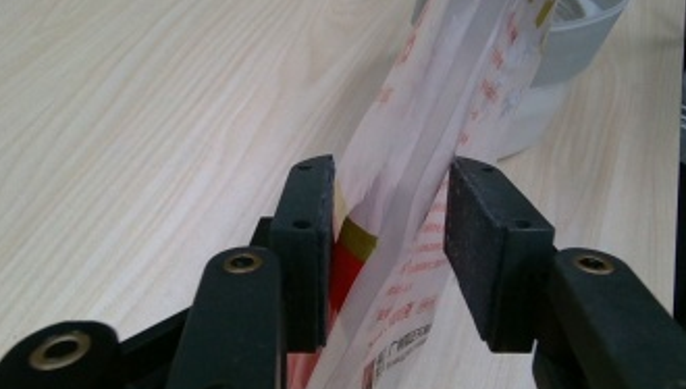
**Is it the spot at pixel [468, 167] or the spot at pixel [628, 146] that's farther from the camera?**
spot at pixel [628, 146]

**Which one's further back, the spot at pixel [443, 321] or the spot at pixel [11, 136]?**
spot at pixel [11, 136]

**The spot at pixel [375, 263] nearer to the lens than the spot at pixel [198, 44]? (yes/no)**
Yes

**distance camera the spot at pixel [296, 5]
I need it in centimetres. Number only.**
34.5

